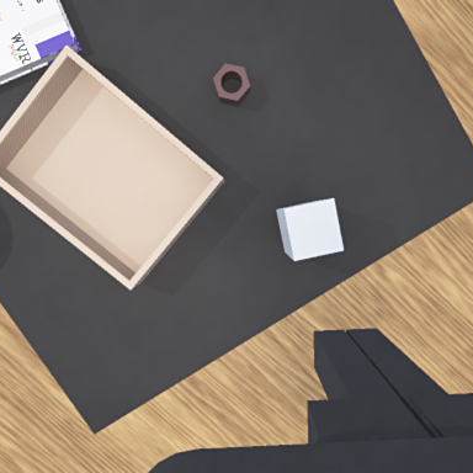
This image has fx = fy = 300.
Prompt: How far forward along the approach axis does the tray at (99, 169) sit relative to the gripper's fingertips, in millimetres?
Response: About 146 millimetres.

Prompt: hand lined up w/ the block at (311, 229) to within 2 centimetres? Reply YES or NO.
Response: NO.

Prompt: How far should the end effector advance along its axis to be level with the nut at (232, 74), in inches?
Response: About 5.6 inches.

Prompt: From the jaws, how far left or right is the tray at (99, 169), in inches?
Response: Left by 6.2 inches.

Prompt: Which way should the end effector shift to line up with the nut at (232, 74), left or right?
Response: Left.

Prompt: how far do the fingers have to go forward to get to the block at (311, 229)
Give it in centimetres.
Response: About 9.9 centimetres.

